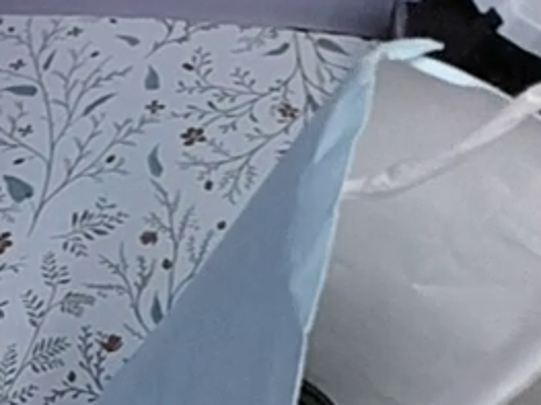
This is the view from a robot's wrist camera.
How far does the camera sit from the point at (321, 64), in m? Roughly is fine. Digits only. 0.58
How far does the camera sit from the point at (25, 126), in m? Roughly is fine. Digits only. 0.53
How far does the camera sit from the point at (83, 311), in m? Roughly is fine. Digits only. 0.42
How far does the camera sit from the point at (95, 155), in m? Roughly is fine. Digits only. 0.51
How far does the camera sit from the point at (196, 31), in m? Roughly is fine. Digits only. 0.61
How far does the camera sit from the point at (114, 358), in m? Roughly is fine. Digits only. 0.40
